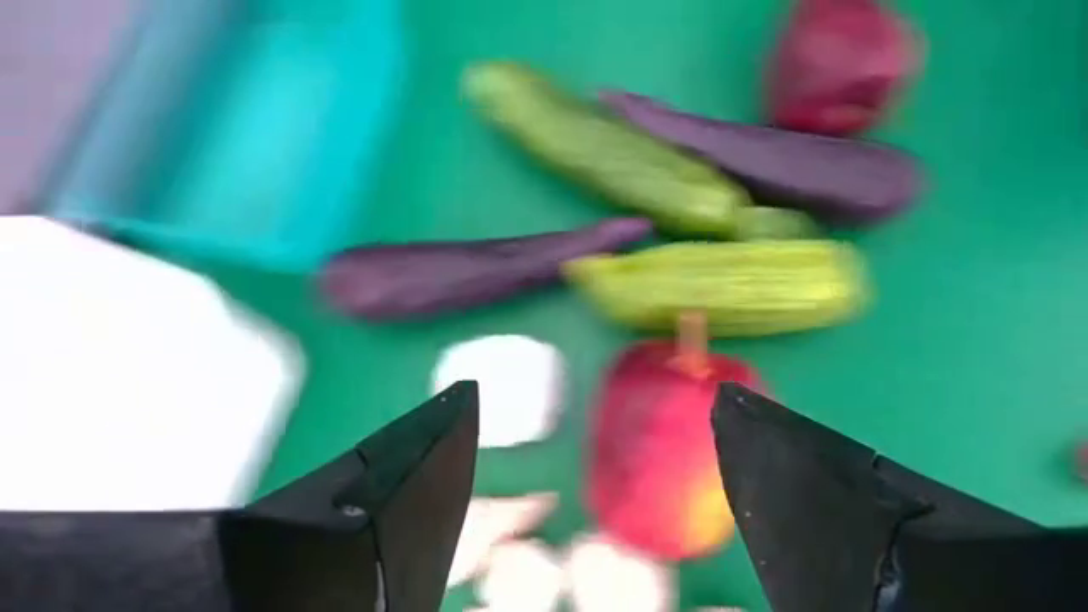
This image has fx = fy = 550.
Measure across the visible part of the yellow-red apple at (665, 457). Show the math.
Actual size ≈ 10.4 cm
Endpoints: (647, 556), (694, 312)
Apparent size = √((694 - 647)² + (556 - 312)²) = 248 px
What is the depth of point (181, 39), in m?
0.317
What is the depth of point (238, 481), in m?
0.260
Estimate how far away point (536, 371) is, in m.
0.256
